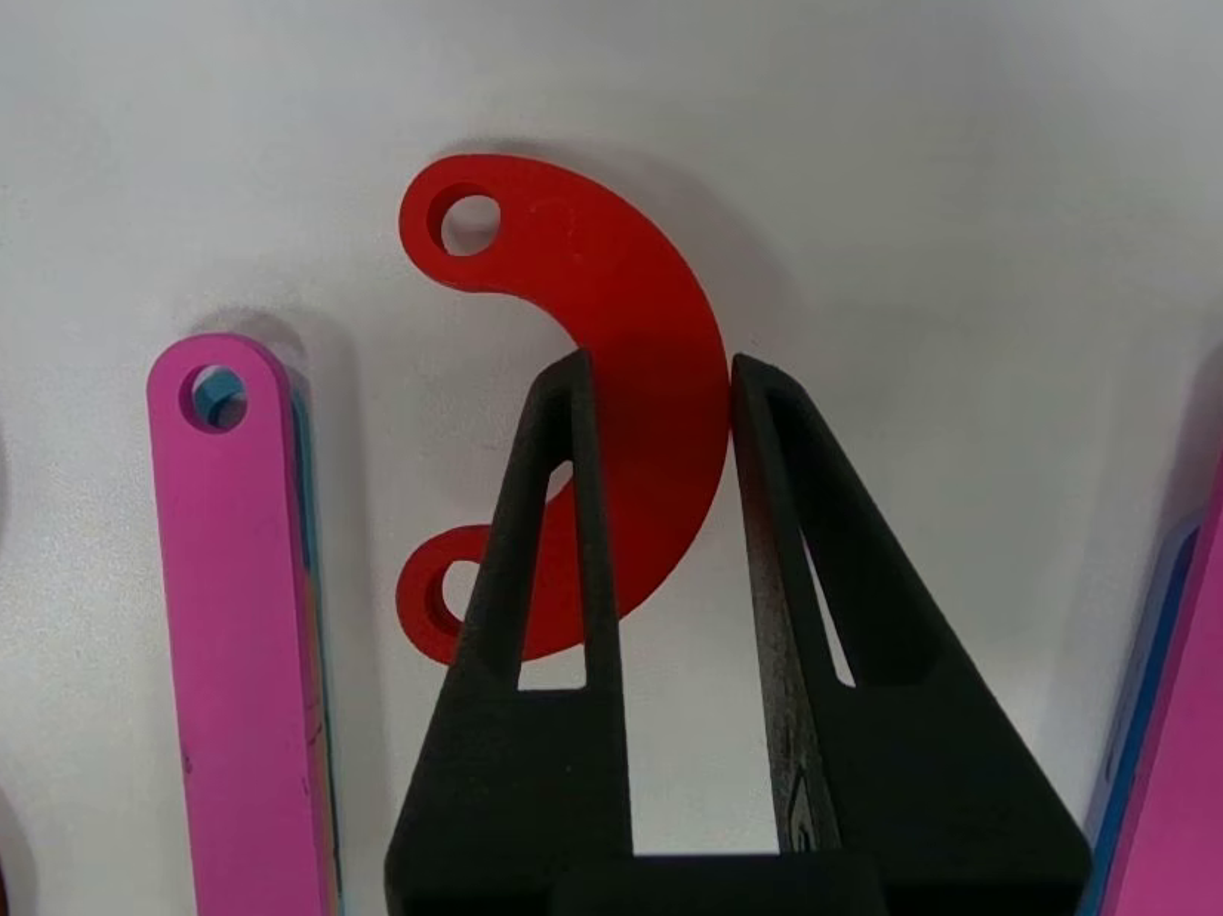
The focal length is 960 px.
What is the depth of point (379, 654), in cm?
14.9
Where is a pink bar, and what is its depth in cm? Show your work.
Location: (242, 623)
Edge pixels: (171, 647), (314, 634)
Size in the image = sqrt((314 - 171)^2 + (647 - 634)^2) = 144 px
Physical size: about 2.1 cm
Distance = focal length * physical size / size in the image = 960 * 2.1 / 144 = 14.0 cm
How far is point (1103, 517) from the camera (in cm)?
14.1
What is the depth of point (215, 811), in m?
0.142
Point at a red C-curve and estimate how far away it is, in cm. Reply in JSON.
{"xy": [578, 258], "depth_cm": 13.2}
